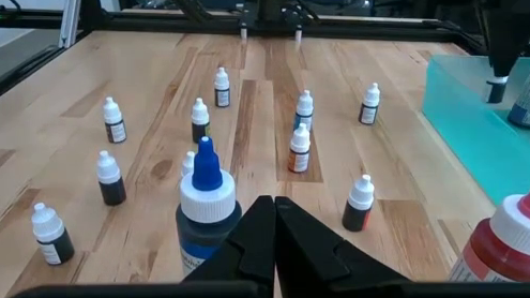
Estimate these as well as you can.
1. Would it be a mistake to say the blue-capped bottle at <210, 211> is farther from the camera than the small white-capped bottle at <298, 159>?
yes
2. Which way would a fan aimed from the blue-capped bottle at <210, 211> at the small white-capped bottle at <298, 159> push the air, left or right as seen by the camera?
right
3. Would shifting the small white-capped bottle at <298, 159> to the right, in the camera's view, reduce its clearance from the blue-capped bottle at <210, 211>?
no
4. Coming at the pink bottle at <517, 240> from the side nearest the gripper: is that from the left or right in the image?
left
